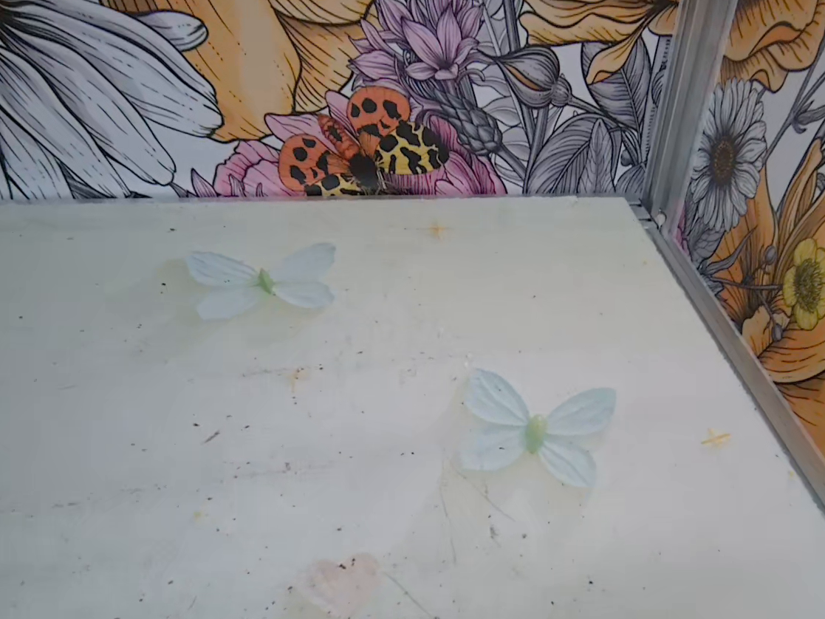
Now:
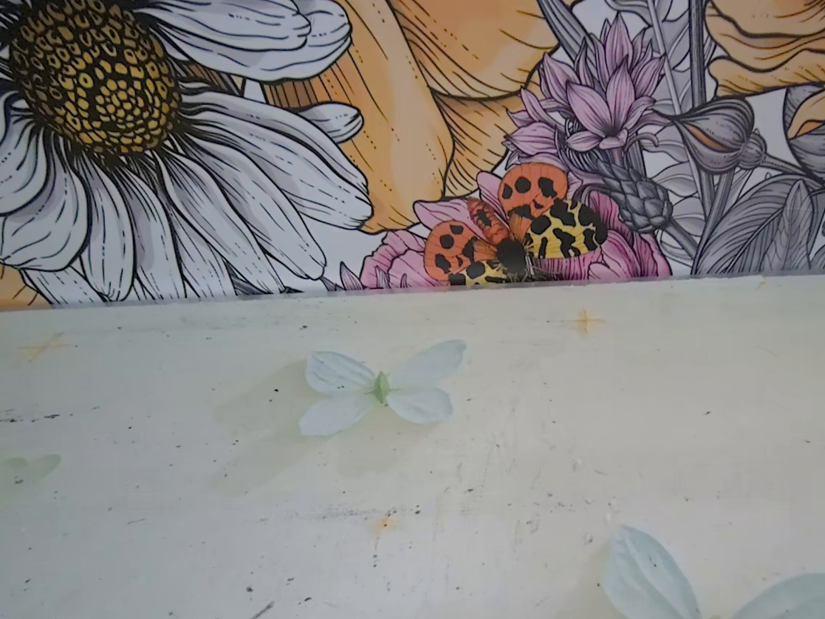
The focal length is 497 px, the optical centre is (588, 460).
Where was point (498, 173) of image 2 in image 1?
[345, 93]
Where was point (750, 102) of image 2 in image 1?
[555, 51]
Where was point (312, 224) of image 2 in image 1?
[157, 129]
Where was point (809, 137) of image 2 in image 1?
[602, 84]
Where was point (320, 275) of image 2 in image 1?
[170, 181]
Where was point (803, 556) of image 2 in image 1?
[592, 379]
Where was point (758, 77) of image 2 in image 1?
[559, 32]
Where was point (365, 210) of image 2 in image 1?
[214, 119]
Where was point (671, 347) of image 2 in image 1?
[508, 250]
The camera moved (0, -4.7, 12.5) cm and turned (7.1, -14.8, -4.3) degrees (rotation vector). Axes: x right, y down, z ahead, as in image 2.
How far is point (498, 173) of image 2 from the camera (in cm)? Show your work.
In image 1: (345, 93)
Lens distortion: small, but non-square pixels can throw off triangulation
Depth ≈ 37.4 cm
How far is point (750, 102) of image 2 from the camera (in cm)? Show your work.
In image 1: (555, 51)
Lens distortion: small, but non-square pixels can throw off triangulation
Depth ≈ 35.4 cm
